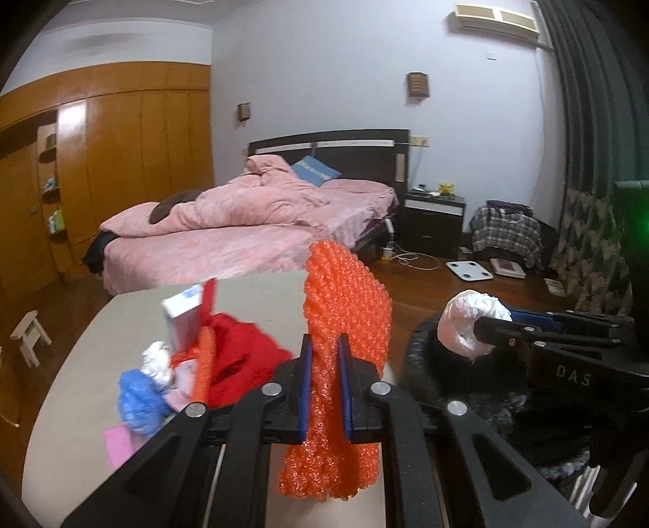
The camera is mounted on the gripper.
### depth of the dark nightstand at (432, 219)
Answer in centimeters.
175.6 centimeters, roughly.

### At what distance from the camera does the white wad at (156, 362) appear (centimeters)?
Its depth is about 25.4 centimeters.

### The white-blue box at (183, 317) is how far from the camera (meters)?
I'd estimate 0.253 meters.

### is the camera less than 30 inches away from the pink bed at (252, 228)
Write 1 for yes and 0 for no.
0

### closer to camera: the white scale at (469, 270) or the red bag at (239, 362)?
the red bag

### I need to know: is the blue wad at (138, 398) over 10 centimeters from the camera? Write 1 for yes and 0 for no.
1

